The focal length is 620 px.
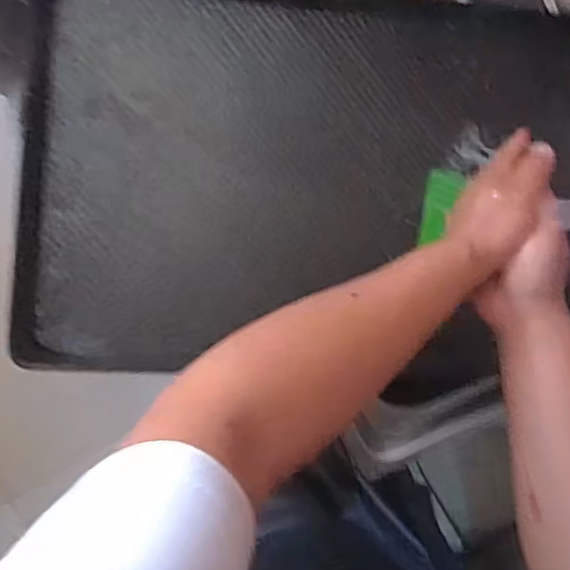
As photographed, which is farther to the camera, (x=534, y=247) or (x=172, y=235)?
(x=172, y=235)

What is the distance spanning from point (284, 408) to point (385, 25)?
45.8 cm

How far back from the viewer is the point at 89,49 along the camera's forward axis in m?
0.631

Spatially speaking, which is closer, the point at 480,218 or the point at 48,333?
the point at 480,218

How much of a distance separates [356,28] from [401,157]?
150 mm

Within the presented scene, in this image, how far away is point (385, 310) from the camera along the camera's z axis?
0.430m

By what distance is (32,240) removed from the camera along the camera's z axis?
25.47 inches

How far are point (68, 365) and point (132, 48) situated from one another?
32.2 centimetres

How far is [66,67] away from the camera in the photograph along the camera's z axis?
24.77 inches

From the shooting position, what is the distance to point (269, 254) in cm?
67.7

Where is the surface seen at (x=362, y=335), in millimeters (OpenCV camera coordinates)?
(53, 33, 424)

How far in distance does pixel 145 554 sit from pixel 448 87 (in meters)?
0.567

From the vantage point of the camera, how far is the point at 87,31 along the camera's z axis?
2.056 feet

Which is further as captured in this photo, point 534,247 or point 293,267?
point 293,267

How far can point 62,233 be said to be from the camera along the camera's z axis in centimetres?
65.1

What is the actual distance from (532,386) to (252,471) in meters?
0.225

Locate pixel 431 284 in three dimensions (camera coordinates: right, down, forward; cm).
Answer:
(10.7, -0.1, 44.5)

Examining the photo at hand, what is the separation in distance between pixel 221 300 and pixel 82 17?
1.040ft

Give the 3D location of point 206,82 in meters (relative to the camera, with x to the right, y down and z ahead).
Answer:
(-0.081, -0.213, 0.649)

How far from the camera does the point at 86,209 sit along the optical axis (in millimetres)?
655

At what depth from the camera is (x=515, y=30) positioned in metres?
0.636
